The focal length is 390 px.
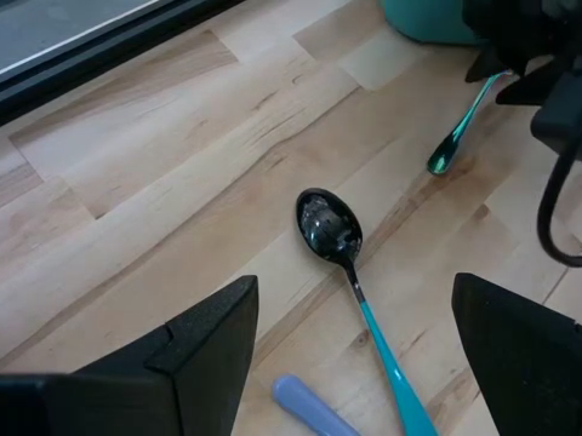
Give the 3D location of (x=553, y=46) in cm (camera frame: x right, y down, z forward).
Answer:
(17.3, -11.3, 24.6)

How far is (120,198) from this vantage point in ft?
0.914

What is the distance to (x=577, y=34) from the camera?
231 mm

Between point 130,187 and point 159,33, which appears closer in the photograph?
point 130,187

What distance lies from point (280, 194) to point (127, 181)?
10.7cm

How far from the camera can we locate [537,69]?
0.310 m

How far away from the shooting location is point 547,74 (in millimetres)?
300

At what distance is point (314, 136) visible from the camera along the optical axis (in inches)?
12.41

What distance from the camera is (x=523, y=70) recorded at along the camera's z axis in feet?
0.910

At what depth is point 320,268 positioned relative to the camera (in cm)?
27.9

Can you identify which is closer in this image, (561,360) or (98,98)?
(561,360)

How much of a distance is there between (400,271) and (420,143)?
0.114m

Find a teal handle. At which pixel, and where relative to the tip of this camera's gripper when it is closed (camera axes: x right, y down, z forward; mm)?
(392, 367), offset (49, 79, 147)

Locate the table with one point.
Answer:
(415,230)

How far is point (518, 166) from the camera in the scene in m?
0.331

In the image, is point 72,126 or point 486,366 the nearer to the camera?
point 486,366

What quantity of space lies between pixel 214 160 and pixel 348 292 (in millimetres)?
138

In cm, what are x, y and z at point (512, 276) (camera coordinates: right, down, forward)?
(17.3, 4.6, 29.4)

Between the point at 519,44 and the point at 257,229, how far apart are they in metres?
0.217
